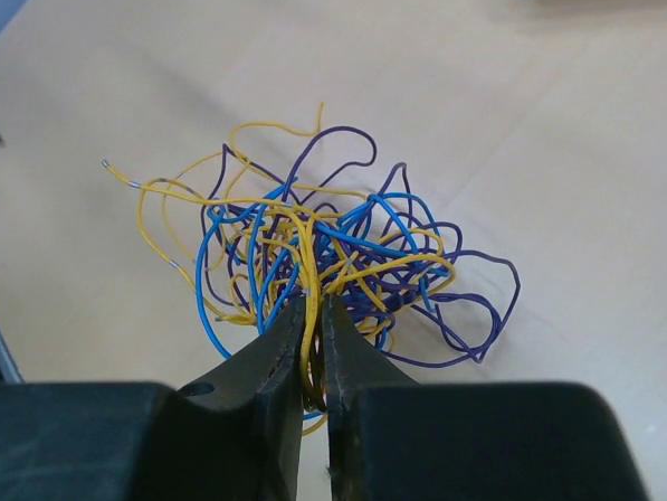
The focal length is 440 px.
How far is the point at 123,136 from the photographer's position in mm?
356

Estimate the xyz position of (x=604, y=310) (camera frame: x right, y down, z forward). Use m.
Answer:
(0.128, 0.028, 0.206)

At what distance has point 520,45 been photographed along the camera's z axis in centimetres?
25.7

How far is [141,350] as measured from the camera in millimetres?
293

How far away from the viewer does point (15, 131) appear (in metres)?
0.41

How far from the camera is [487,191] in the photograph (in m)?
0.24

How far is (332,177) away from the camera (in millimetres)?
277

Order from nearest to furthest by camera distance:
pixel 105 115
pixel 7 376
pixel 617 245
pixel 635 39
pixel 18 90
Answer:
pixel 617 245
pixel 635 39
pixel 7 376
pixel 105 115
pixel 18 90

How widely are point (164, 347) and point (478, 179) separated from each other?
0.22 m

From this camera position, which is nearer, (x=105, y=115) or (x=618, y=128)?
(x=618, y=128)

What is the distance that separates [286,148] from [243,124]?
43 millimetres

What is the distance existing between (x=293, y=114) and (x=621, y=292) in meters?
0.22

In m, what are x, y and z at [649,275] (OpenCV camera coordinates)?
(0.147, 0.012, 0.204)

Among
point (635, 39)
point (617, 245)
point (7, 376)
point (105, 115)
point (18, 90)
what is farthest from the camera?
point (18, 90)

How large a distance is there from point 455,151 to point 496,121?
0.093 feet

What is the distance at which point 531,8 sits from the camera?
0.856ft

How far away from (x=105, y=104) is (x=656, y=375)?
1.394 ft

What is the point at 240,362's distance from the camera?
0.09 metres

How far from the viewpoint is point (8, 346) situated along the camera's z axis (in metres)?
0.34

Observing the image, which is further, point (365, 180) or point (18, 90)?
point (18, 90)

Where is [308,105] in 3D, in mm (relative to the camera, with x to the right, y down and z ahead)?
(-17, -98, 299)

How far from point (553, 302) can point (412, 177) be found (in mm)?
101

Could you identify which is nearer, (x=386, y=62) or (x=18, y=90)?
(x=386, y=62)
